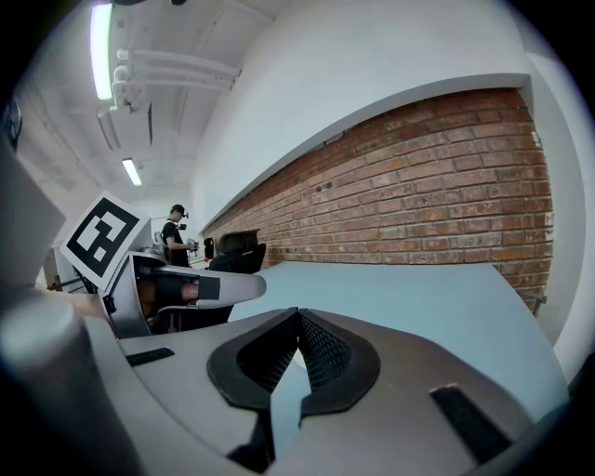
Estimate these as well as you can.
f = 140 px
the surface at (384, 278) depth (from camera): 479 millimetres.
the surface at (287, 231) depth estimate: 1023 millimetres.
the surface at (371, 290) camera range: 432 millimetres.
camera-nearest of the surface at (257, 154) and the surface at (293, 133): The surface at (293, 133).
